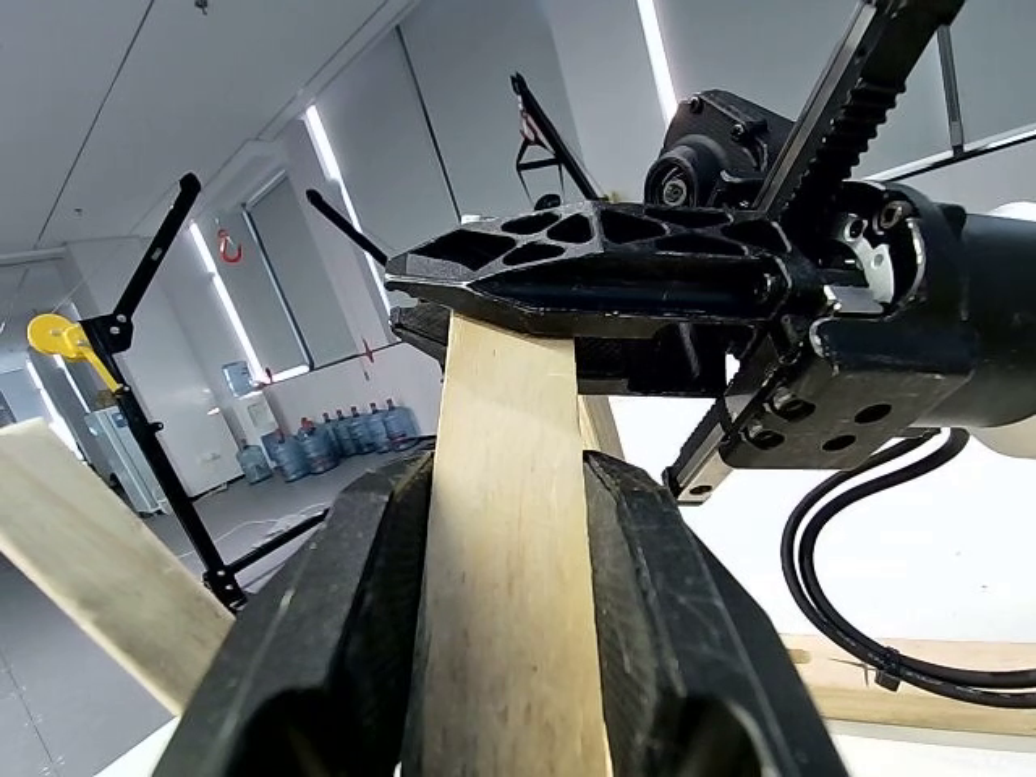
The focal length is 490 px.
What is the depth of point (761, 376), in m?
0.103
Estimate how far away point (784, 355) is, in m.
0.097
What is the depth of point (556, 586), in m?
0.079
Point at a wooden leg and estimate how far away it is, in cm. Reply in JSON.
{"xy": [509, 688], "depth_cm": 7.2}
